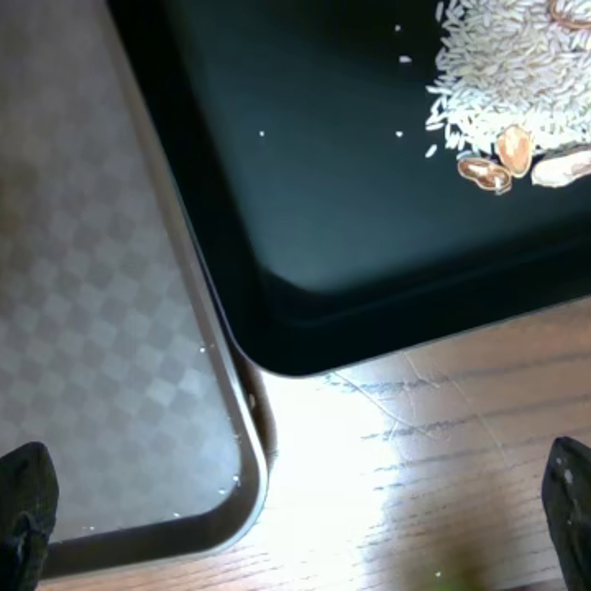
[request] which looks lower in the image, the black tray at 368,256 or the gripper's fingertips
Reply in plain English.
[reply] The gripper's fingertips are lower in the image.
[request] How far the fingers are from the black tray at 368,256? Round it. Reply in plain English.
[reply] Measured from the fingertips, the black tray at 368,256 is 15 centimeters away.
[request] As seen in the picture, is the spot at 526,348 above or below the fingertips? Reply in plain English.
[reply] The spot at 526,348 appears above the fingertips in the picture.
